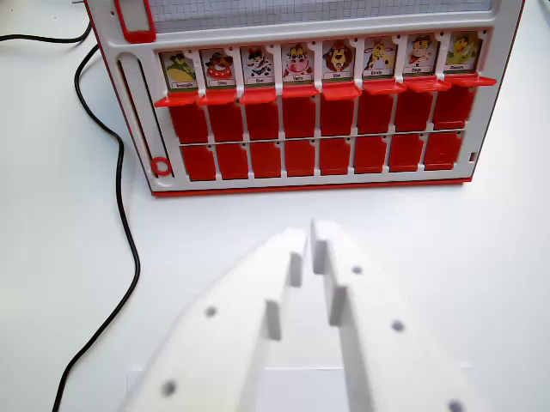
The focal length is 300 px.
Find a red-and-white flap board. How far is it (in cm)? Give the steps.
Location: (137, 129)
Endpoints: (117, 98), (497, 98)
Apparent size = 497 − 117 = 380 px
Real size ≈ 30.8 cm
Depth = focal length × real size ÷ apparent size = 300 × 30.8 ÷ 380 = 24.3 cm
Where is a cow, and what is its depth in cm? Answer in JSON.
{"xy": [298, 62], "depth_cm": 23.4}
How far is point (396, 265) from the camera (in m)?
0.268
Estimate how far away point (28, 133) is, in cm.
33.5
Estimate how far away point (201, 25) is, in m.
0.220
